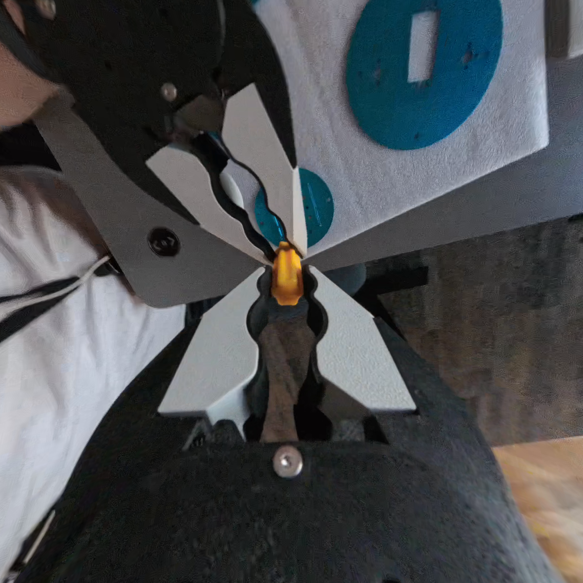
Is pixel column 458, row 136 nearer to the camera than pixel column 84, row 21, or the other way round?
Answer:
pixel column 84, row 21
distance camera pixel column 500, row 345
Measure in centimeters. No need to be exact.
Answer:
118 cm
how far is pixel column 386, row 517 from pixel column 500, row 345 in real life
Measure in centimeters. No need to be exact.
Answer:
152 cm
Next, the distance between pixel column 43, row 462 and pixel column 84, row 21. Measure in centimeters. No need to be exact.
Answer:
31 cm
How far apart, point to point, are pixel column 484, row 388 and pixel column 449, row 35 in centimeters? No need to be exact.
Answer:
160 cm
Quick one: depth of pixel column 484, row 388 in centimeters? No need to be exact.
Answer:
130 cm
